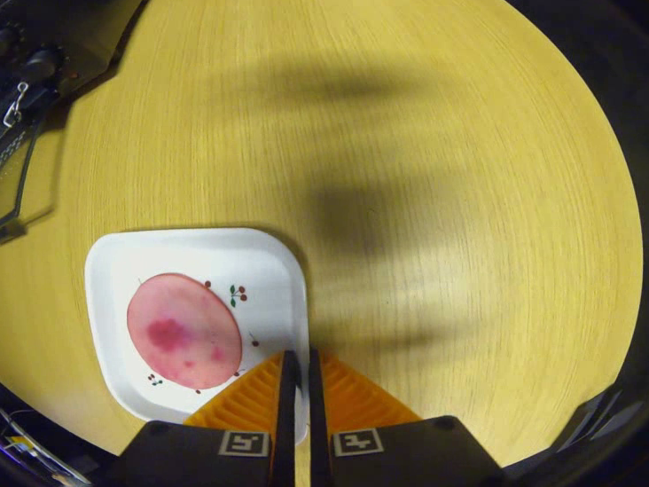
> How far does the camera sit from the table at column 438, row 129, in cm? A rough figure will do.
The depth is 14 centimeters.
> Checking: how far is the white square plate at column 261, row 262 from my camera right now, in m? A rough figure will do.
Roughly 0.15 meters.
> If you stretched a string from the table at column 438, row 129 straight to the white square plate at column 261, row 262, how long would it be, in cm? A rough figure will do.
Looks like 13 centimeters.
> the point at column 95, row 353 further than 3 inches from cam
Yes
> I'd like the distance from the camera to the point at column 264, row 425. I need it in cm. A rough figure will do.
It's 8 centimeters away.
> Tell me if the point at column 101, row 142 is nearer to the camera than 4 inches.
No
